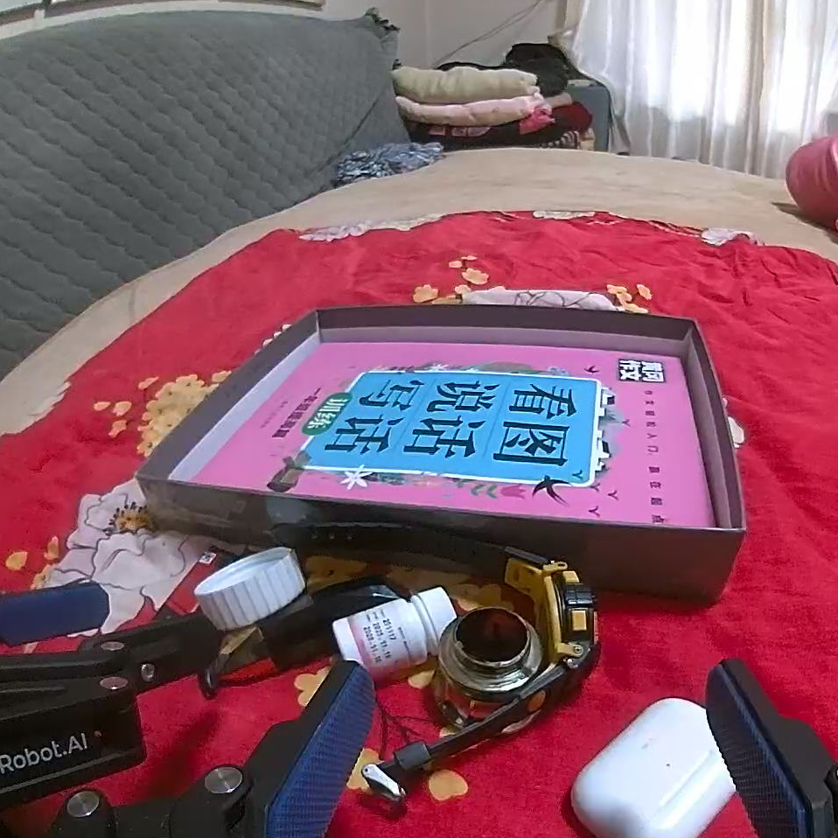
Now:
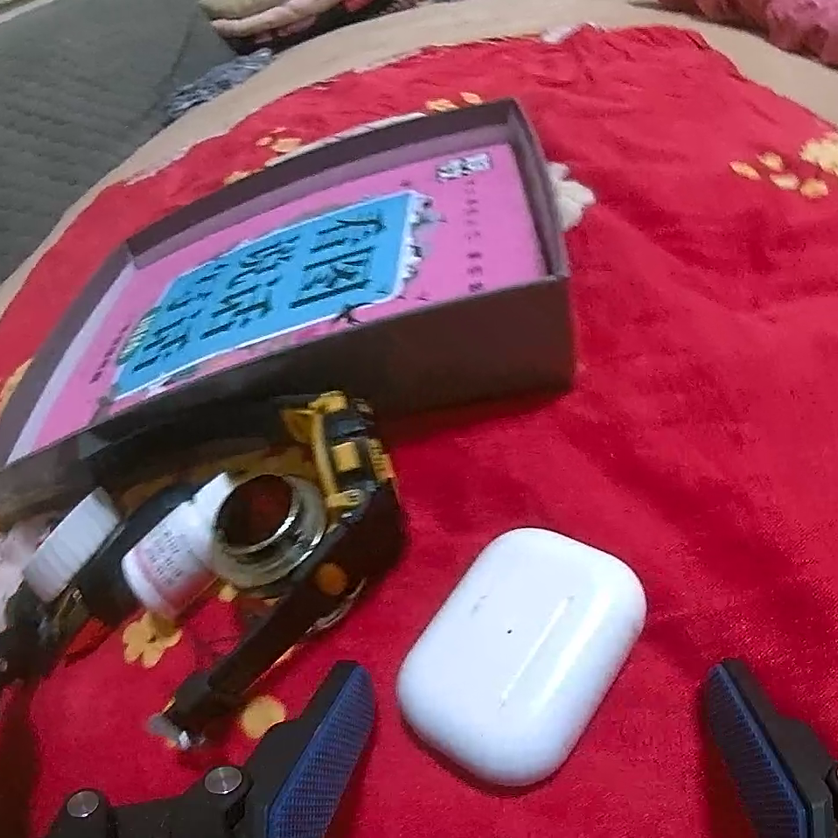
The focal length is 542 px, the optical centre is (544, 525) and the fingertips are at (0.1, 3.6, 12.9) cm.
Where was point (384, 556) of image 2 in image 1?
[565, 693]
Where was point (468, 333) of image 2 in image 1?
[660, 551]
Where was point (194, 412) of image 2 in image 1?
[426, 530]
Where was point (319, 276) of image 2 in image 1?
[519, 438]
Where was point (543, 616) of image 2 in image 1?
[692, 759]
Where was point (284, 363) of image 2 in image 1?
[497, 513]
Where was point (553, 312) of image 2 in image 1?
[727, 552]
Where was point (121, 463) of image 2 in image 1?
[332, 540]
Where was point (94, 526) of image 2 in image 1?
[288, 582]
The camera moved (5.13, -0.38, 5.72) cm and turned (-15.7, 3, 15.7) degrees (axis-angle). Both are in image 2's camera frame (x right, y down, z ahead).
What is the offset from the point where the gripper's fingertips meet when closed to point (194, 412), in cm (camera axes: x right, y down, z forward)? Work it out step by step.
Match in image 1: (426, 530)
Lens distortion: too large to triangulate
Depth: about 14.9 cm
Right of the camera: about -11.6 cm
Down from the camera: about -3.7 cm
Offset = (right, down, depth) - fingertips = (-11.6, -3.7, 14.9) - (0.1, 3.6, 12.9) = (-11.7, -7.3, 2.0) cm
Would closing now pinch that exact spot? no
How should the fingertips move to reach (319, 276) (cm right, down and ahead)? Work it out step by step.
Match in image 1: (519, 438)
Lens distortion: too large to triangulate
Depth: about 21.3 cm
Right of the camera: about -10.3 cm
Down from the camera: about -11.4 cm
Offset = (right, down, depth) - fingertips = (-10.3, -11.4, 21.3) - (0.1, 3.6, 12.9) = (-10.4, -15.0, 8.4) cm
Would closing now pinch that exact spot? no
